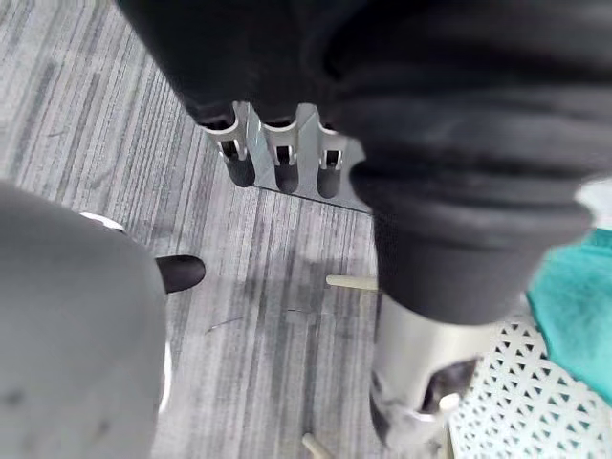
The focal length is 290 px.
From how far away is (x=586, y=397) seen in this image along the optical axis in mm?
171

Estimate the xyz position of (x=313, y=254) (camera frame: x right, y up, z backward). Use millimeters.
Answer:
(-2, -42, -680)

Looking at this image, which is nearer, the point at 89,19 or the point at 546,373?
the point at 546,373

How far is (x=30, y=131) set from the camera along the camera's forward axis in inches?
19.34

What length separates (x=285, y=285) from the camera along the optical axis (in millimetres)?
641

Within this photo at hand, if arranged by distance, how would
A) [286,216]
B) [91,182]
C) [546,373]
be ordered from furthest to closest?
[286,216]
[91,182]
[546,373]

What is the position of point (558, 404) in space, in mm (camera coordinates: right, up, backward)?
(157, -107, -183)

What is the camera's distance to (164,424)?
0.516m

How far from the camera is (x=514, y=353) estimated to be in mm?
215

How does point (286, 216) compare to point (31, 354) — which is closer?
point (31, 354)

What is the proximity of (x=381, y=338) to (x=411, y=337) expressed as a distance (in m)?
0.011

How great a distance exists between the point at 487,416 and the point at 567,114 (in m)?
0.266

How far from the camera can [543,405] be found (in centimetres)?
19.0

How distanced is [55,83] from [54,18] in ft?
0.437

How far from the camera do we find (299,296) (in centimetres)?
65.2

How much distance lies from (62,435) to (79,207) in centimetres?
56.2

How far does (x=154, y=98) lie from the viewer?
58.1cm
